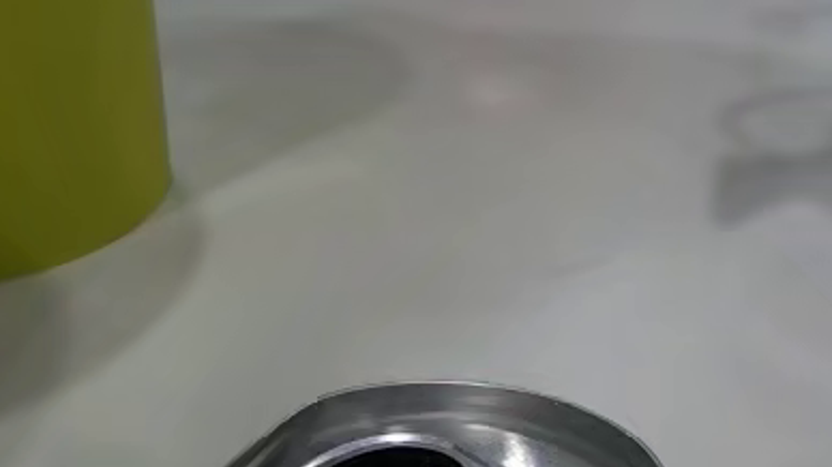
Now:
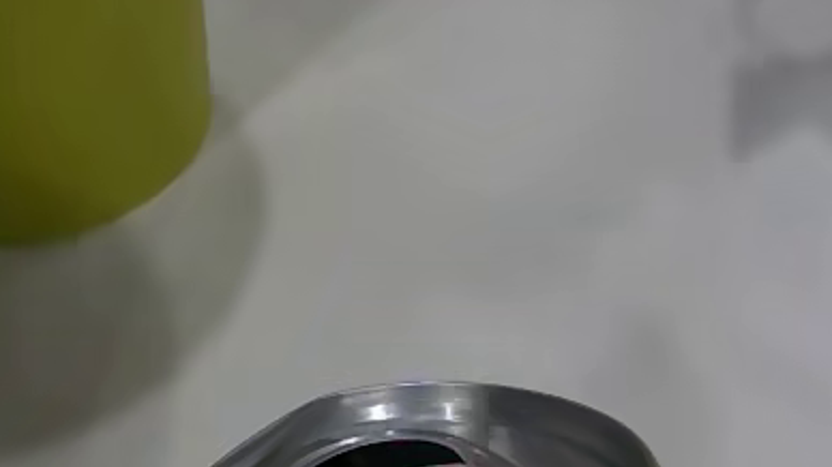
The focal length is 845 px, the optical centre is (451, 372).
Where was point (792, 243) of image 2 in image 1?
[788, 293]
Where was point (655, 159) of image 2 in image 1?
[629, 227]
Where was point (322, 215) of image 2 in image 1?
[258, 267]
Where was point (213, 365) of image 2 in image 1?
[96, 388]
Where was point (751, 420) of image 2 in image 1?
[745, 452]
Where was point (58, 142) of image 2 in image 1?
out of view
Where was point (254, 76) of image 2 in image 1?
[218, 168]
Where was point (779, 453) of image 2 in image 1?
out of view
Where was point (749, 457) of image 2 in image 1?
out of view
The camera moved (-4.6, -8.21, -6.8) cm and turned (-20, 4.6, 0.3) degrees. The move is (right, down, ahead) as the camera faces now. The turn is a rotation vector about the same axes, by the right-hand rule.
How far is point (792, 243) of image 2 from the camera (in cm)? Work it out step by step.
Match in image 1: (788, 293)
Lens distortion: small
With the camera's turn undone = (788, 293) rotated by (20, -4.6, -0.3) degrees = (739, -23)
Parallax in y = -23 - 243 = -266 px
Pixels from centre = -23 - 372 = -395 px
Depth = (focal length * move down - pixels from centre * move ahead) / parallax = (845 * (-8.21) - (-395) * (-6.8)) / (-266) = (-6937.45 - 2686) / (-266) = -9623.45 / (-266) = 36.2 cm
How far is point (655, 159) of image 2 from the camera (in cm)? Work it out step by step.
Match in image 1: (629, 227)
Lens distortion: small
With the camera's turn undone = (629, 227) rotated by (20, -4.6, -0.3) degrees = (576, -107)
Parallax in y = -107 - 159 = -266 px
Pixels from centre = -107 - 372 = -479 px
Depth = (focal length * move down - pixels from centre * move ahead) / parallax = (845 * (-8.21) - (-479) * (-6.8)) / (-266) = (-6937.45 - 3257.2) / (-266) = -10194.65 / (-266) = 38.3 cm
